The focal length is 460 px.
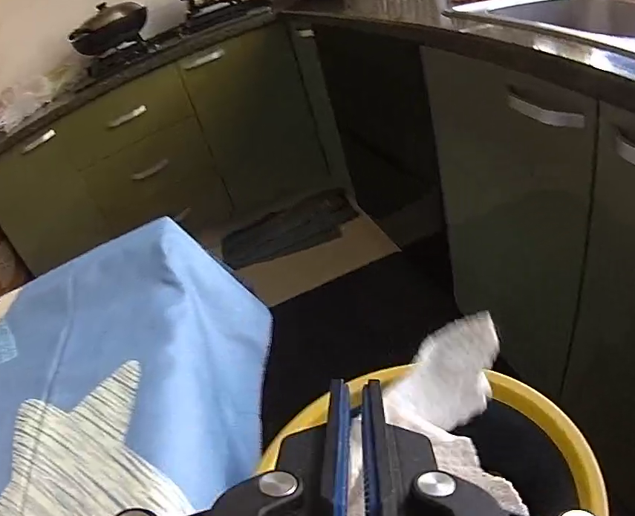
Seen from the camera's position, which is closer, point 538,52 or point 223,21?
point 538,52

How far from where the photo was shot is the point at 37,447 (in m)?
0.297

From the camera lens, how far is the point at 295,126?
1644 millimetres

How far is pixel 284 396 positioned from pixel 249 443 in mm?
769

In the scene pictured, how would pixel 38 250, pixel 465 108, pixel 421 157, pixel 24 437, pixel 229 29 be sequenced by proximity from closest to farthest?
pixel 24 437
pixel 465 108
pixel 421 157
pixel 229 29
pixel 38 250

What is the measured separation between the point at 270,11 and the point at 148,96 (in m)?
0.505

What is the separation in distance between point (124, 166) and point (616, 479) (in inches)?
65.92

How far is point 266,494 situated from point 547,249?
0.659 m

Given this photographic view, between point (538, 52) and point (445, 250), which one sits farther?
point (445, 250)

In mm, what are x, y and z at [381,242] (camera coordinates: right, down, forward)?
(211, -54, 1503)

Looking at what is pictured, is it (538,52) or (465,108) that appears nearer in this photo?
(538,52)

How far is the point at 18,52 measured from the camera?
1.544 meters

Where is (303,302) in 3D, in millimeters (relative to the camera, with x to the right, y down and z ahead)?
(-43, 136, 1383)

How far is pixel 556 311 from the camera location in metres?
0.666

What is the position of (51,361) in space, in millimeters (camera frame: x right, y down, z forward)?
(-257, 95, 376)

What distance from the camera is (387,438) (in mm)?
93

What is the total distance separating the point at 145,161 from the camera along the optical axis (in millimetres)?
1524

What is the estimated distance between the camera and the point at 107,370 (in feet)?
1.133

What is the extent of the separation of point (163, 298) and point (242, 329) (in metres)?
0.090

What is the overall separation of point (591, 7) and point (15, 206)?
1.834 m

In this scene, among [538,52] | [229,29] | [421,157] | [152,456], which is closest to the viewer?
[152,456]

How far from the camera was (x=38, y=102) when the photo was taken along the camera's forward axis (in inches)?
59.85

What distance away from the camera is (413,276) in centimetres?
131.8
